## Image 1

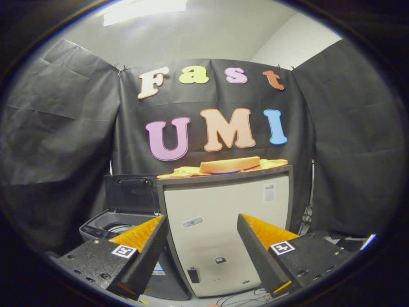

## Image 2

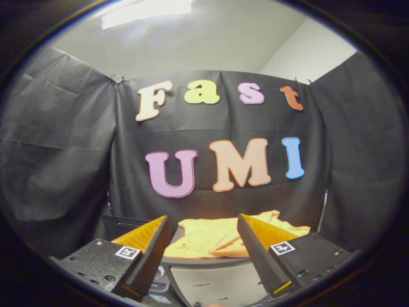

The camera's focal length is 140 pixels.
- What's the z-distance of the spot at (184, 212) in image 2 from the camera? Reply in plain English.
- It's 0.690 meters away.
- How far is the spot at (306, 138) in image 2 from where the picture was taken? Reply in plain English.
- I'd estimate 0.733 meters.
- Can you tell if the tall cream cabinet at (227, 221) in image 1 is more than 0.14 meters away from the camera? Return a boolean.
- true
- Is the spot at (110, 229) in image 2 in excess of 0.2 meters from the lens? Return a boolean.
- true
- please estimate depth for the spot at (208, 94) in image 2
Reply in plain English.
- Roughly 0.799 meters.
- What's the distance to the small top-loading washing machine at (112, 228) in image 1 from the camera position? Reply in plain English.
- It's roughly 0.451 meters from the lens.
